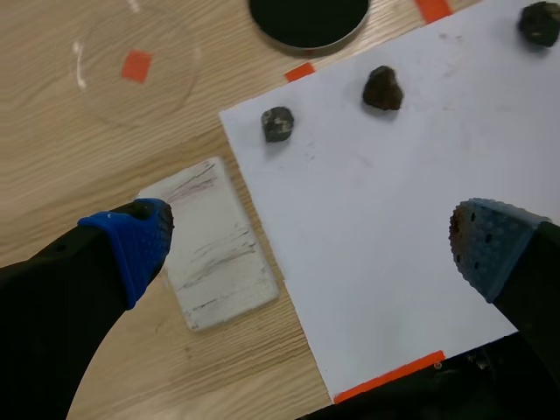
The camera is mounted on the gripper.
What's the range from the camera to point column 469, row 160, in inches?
approximately 8.9in

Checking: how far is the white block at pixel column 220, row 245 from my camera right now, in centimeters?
approximately 22.1cm

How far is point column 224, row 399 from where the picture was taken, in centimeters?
approximately 22.6cm

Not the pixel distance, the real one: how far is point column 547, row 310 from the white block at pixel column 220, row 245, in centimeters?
approximately 17.6cm

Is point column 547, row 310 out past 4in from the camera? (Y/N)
N

